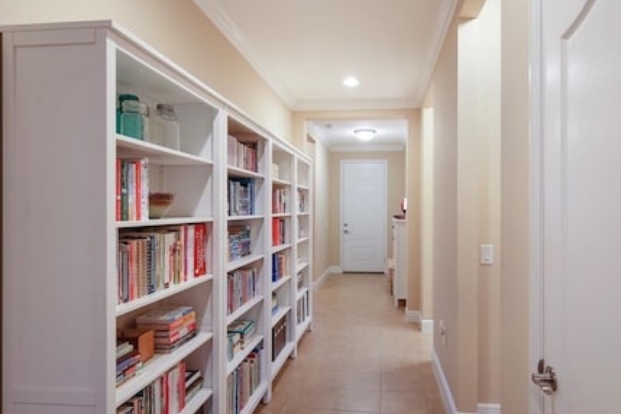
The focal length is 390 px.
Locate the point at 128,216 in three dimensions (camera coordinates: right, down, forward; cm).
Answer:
(-62, 3, 141)

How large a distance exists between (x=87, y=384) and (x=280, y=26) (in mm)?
2599

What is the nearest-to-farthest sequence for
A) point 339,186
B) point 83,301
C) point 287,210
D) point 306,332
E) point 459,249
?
point 83,301 → point 459,249 → point 287,210 → point 306,332 → point 339,186

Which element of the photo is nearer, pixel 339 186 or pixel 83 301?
pixel 83 301

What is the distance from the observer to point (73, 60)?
1207 millimetres

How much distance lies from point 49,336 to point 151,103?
1.07 meters

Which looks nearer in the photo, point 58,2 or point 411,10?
point 58,2

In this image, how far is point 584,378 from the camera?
82 centimetres

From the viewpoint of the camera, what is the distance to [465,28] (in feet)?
7.52

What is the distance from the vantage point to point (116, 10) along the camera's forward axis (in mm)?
1795

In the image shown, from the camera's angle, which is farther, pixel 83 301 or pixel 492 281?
pixel 492 281

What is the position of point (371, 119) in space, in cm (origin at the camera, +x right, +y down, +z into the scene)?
(79, -111, 485)

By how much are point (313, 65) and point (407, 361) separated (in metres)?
2.87

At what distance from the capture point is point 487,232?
2348mm

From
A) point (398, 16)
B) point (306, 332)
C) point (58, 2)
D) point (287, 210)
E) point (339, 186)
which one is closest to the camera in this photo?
point (58, 2)

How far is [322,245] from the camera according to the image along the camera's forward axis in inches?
281

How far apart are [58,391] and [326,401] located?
1.93 meters

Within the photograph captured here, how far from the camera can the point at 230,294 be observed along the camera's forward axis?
2.30m

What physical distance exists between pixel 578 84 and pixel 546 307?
1.89 ft

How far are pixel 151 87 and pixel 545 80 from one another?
57.6 inches

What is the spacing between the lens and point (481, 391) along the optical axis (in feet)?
7.87

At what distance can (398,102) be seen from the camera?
15.2ft

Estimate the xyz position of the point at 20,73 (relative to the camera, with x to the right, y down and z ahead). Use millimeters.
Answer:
(-859, -403, 1247)
